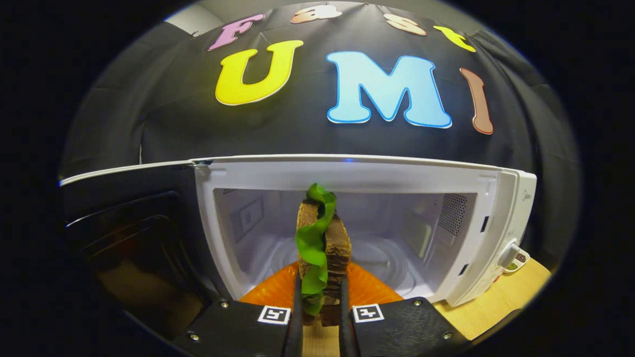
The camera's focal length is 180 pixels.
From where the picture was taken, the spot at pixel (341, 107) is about 42.1cm away.
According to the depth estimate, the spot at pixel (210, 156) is 49.3cm from the camera.
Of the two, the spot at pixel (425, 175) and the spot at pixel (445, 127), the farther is the spot at pixel (445, 127).
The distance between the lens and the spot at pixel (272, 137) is 45.7cm.
